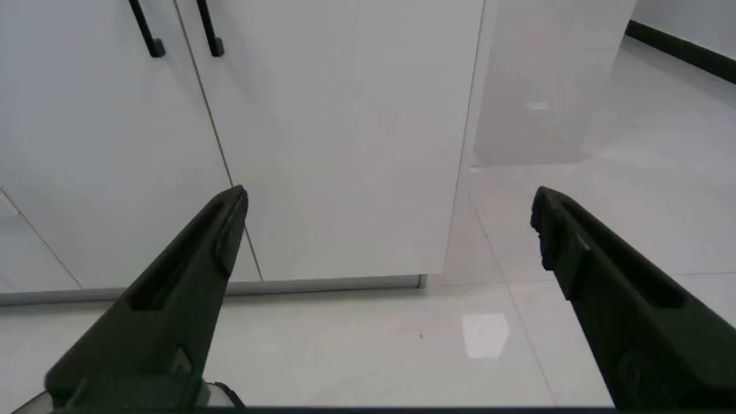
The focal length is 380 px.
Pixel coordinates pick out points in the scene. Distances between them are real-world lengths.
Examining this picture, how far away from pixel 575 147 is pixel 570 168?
12.0cm

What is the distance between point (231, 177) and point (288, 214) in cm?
11.5

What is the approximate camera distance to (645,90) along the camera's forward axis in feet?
5.102

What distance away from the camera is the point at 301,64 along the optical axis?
0.504 m

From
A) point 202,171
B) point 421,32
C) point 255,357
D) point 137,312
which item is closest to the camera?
point 137,312

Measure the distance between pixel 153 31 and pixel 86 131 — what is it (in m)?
0.204

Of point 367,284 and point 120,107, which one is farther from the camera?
point 367,284

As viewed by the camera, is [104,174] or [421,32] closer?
[421,32]

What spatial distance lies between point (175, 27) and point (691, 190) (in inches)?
53.50

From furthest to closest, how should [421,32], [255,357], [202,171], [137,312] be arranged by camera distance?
[255,357]
[202,171]
[421,32]
[137,312]

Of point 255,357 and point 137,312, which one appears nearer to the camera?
point 137,312

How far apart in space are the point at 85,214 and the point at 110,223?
4.2 centimetres

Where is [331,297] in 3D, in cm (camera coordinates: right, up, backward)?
(-7.5, -20.5, -86.3)

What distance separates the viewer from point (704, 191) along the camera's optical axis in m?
1.080

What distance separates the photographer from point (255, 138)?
1.887 ft

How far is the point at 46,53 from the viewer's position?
0.493 metres

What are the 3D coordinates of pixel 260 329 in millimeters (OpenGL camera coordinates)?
(-224, -263, -812)

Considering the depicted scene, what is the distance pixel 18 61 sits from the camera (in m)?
0.498

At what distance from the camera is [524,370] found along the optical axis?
2.297 ft

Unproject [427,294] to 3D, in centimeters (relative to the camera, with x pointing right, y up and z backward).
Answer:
(14.2, -19.7, -85.0)

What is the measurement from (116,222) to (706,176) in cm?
157.1

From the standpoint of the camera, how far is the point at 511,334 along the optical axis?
76.0 cm

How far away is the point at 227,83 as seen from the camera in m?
0.521
